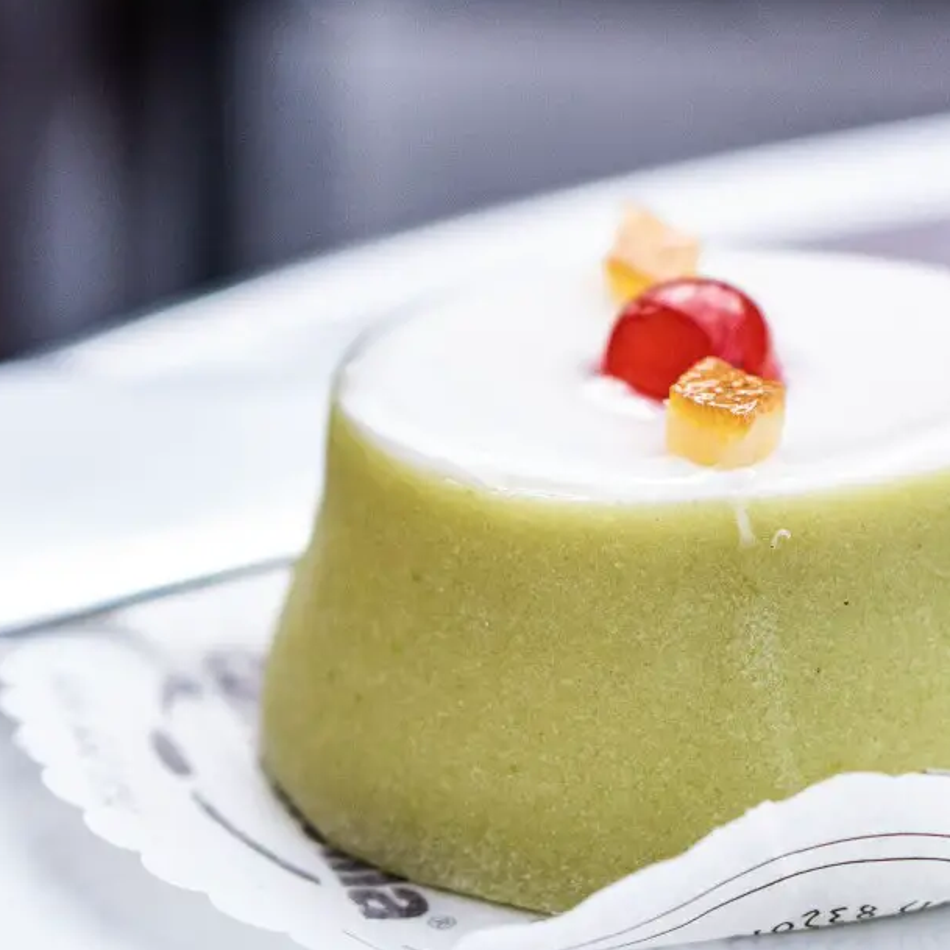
**What distance separates the yellow candied fruit piece located at (x=724, y=415) from the camera?**
About 26.5 centimeters.

**What is the depth value of the red candied cherry located at (x=687, y=334)?**
About 27.8 centimeters.

**How long is the red candied cherry located at (x=687, y=334) at its longest point?**
About 1.4 centimeters.

**What's the range from the camera to the white icing top located at (x=832, y=351)?**
About 29.3 centimeters.

